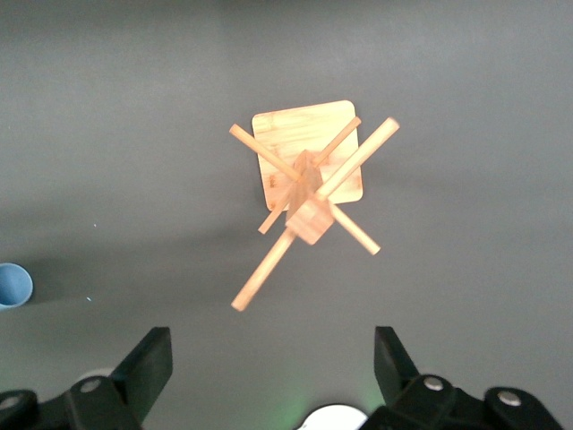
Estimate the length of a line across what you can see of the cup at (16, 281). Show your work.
True size ~ 8.0 cm
Opposite edges: (16, 264), (16, 306)
Size in the image = 306 - 264 = 42 px
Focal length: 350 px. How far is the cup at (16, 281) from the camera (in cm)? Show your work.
Distance from the camera = focal length * true size / size in the image = 350 * 8.0 / 42 = 66.7 cm
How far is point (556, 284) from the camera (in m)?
0.622
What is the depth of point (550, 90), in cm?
53.2
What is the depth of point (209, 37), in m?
0.527
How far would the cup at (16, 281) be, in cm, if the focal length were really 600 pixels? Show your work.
Distance from the camera = focal length * true size / size in the image = 600 * 8.0 / 42 = 114.3 cm
